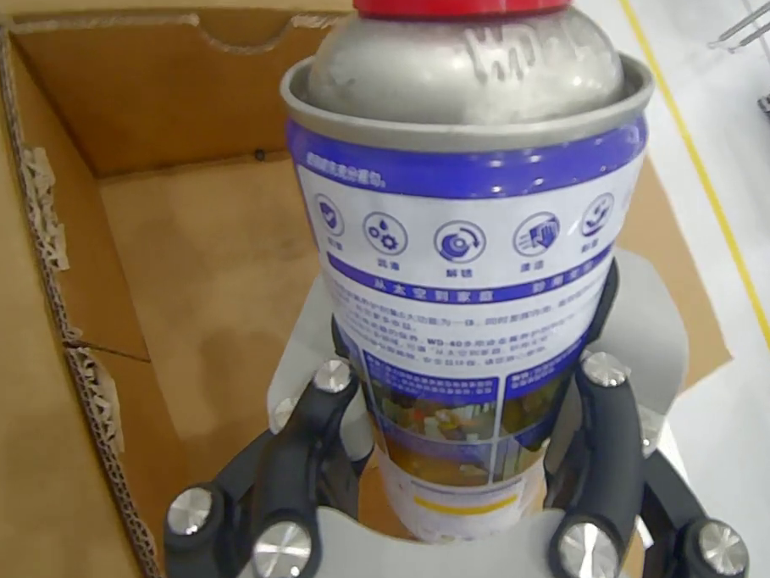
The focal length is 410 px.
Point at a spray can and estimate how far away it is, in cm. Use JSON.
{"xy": [468, 130], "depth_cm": 5.3}
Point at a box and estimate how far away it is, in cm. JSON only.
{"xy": [62, 226], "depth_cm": 17.0}
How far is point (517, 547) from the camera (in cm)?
5.9
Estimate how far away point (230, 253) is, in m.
0.325
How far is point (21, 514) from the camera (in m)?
0.131
